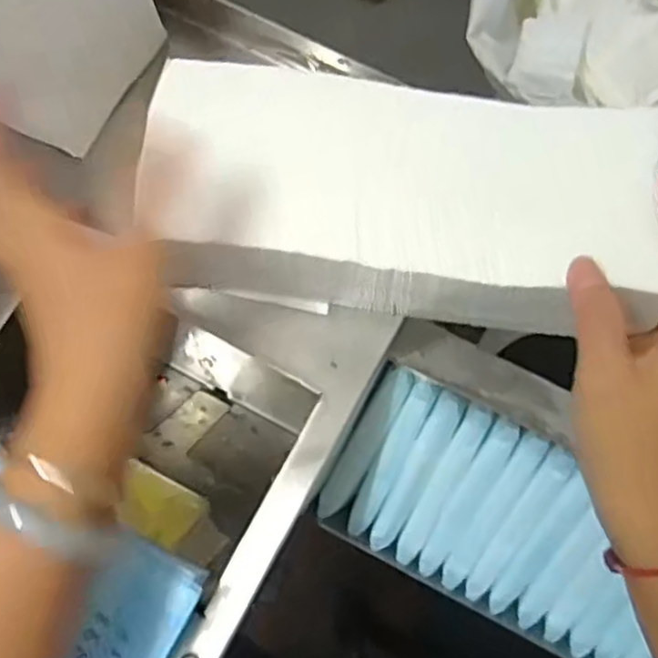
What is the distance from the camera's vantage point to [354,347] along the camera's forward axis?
0.380 metres

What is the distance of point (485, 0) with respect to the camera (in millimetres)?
682

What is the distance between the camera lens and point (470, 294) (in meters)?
0.336

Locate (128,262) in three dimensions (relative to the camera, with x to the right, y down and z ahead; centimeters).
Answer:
(-7.8, -2.6, 26.9)

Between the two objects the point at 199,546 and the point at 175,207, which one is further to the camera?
the point at 199,546

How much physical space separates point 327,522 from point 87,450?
227mm

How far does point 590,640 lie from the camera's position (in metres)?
0.428

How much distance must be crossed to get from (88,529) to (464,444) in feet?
0.751

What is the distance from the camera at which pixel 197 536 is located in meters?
0.392

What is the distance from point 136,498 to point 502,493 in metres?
0.212

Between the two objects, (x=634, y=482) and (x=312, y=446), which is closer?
(x=634, y=482)

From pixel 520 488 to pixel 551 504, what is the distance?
20 mm

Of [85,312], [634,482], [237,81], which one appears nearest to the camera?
[85,312]

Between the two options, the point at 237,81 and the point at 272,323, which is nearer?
the point at 237,81

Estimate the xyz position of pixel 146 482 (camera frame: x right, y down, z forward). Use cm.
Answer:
(-10.0, 8.4, 37.8)

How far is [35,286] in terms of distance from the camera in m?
0.268

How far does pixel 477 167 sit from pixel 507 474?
0.182 meters

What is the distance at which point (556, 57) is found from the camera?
0.737 metres

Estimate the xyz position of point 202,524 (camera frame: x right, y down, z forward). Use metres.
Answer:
(-0.073, 0.113, 0.397)

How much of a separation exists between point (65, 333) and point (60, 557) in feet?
0.270

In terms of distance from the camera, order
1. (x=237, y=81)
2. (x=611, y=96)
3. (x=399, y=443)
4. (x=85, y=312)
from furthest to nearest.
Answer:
(x=611, y=96) > (x=399, y=443) > (x=237, y=81) > (x=85, y=312)

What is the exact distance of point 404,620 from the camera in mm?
630

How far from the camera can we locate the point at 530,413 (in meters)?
0.400
